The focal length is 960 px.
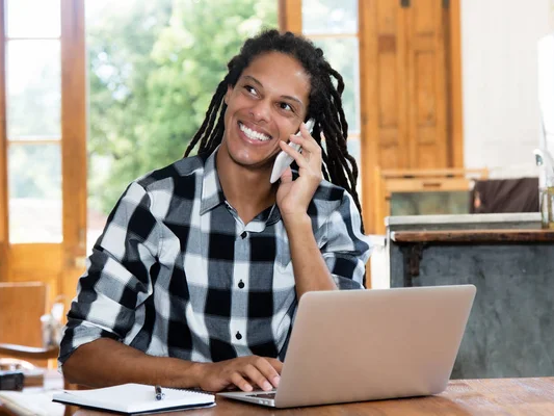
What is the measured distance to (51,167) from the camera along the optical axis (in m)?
6.19

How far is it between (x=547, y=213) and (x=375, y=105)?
9.54ft

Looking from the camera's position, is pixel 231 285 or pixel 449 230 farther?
pixel 449 230

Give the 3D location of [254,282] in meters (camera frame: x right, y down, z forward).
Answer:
(-0.04, 0.14, 1.85)

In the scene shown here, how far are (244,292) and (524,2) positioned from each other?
4.80 metres

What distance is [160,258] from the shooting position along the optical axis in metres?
1.80

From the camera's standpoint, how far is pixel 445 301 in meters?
1.33

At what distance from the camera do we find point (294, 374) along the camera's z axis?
1.26 meters

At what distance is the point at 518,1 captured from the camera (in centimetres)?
611

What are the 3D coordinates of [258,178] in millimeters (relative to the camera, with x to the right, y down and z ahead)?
(-38, -60, 1963)

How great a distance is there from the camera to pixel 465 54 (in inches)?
243

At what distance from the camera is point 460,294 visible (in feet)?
4.39

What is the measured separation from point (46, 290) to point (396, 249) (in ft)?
8.55

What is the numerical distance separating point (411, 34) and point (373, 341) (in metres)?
5.18

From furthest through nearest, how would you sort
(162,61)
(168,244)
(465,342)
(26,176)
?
(162,61)
(26,176)
(465,342)
(168,244)

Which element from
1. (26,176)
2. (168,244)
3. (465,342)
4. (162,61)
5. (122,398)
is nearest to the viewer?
(122,398)

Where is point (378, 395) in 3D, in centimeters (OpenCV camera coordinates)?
(14, 27, 137)

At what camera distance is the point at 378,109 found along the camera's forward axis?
621 centimetres

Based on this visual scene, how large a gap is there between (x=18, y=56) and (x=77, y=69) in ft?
1.27

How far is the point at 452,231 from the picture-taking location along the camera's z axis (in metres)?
3.22

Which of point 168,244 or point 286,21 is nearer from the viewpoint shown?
point 168,244

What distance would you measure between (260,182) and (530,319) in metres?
1.67

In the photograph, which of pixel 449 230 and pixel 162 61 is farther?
pixel 162 61
